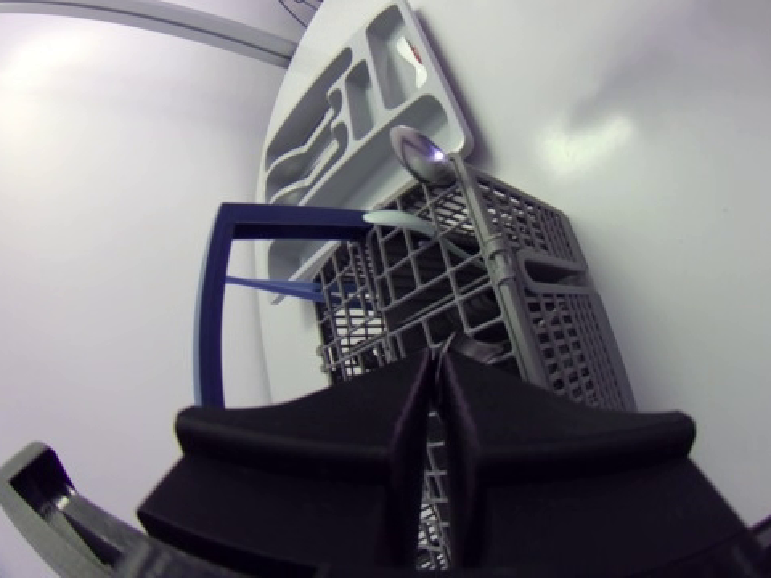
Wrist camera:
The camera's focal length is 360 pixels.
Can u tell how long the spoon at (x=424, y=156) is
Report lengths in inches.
1.4 inches, roughly.
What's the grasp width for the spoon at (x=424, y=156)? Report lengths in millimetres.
It's about 18 millimetres across.
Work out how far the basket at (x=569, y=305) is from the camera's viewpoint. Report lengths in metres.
0.180 metres from the camera.
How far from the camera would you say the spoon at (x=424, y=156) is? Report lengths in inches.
Close to 6.1 inches.
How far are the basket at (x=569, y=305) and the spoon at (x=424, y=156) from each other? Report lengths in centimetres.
My estimate is 10.5 centimetres.
